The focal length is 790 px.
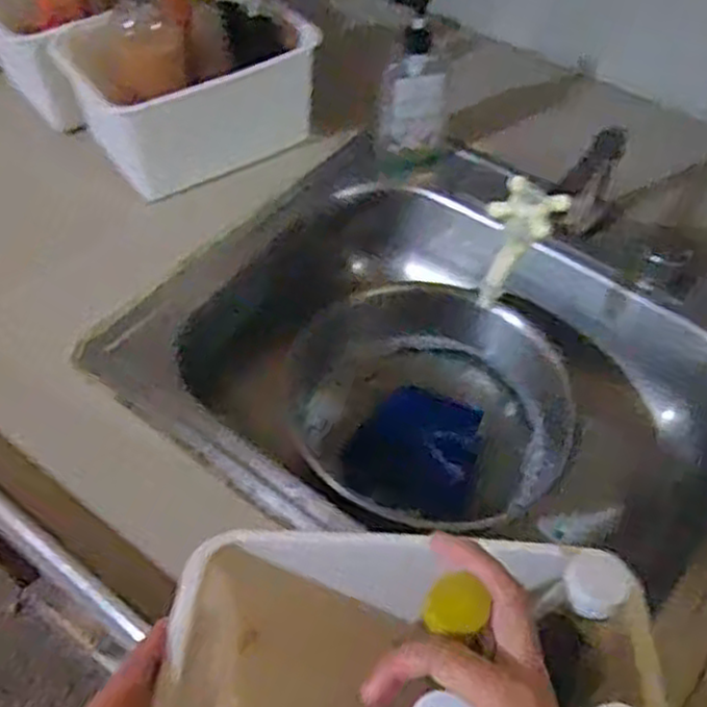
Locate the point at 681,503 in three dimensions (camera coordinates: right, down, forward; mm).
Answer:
(318, 145, 767)

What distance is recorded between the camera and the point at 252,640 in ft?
1.888

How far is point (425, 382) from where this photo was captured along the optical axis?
0.885 meters

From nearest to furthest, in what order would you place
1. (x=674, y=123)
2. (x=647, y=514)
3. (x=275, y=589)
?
(x=275, y=589) → (x=647, y=514) → (x=674, y=123)

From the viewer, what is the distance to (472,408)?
34.56 inches

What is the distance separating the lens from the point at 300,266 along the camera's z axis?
3.023ft

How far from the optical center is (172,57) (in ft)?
2.905

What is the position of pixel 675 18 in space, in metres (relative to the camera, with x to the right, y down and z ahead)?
(0.472, -0.492, 1.153)

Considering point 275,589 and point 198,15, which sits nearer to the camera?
point 275,589

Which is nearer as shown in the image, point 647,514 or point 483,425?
point 647,514

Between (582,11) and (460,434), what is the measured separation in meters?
0.724

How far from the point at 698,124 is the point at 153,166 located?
2.117 ft

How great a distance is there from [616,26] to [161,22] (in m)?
0.700

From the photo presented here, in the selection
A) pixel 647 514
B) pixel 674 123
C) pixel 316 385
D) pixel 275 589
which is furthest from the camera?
pixel 674 123

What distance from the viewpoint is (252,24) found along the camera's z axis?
0.893 meters

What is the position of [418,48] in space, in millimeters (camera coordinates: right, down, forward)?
(70, -331, 852)

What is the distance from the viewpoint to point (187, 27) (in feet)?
2.821

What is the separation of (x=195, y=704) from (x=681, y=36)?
113.0 cm

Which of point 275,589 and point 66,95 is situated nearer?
point 275,589

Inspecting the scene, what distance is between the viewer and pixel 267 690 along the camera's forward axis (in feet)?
1.859

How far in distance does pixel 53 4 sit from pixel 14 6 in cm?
4.5

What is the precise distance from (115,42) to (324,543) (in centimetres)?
64.9

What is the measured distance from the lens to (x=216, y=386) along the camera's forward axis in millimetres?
866
